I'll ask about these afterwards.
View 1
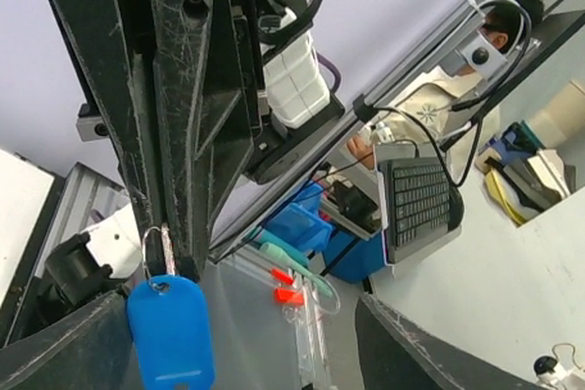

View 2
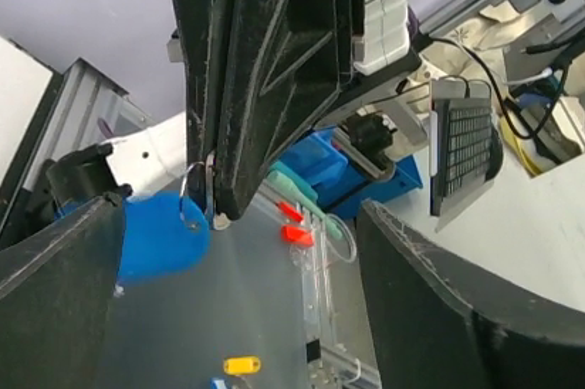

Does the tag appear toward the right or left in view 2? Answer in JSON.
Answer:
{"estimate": "left"}
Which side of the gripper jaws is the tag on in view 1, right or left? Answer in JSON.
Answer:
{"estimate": "left"}
